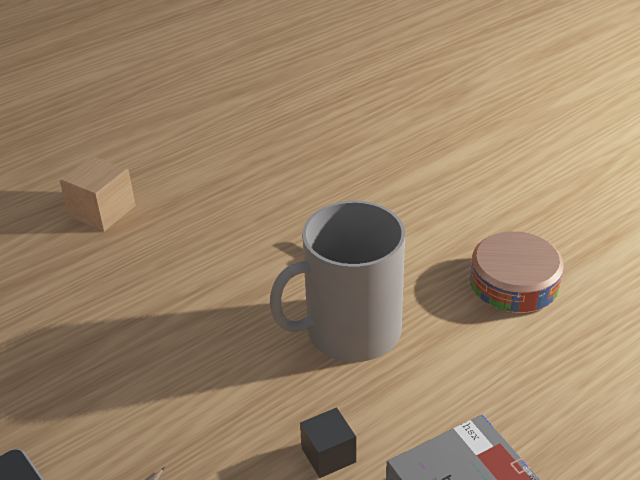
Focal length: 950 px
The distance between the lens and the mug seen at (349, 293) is 787 mm.
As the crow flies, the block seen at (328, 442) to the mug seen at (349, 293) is 126 mm.
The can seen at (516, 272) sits 872 mm from the camera.
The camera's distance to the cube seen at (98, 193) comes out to 961 mm.
